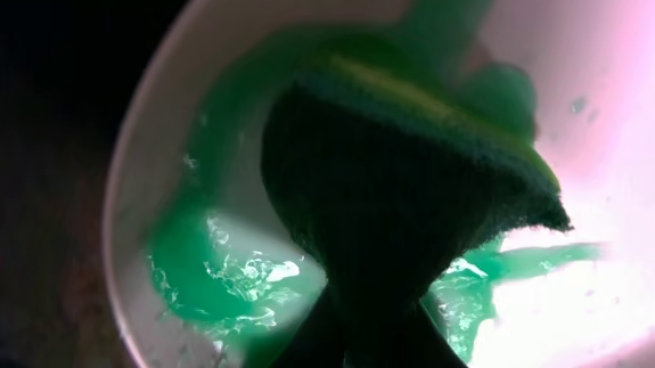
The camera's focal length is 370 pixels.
- Does the TCP fall short of the plate at <638, 95> after 3 centimeters along its heading?
A) Yes
B) No
- B
- Should you shift left or right to be lined up with the plate at <638, 95>?
A) left
B) right
- B
- In the wrist camera's image, what's the vertical gap between the plate at <638, 95> and the gripper's pointing direction?
A) up by 4.8 centimeters
B) down by 4.8 centimeters
- A
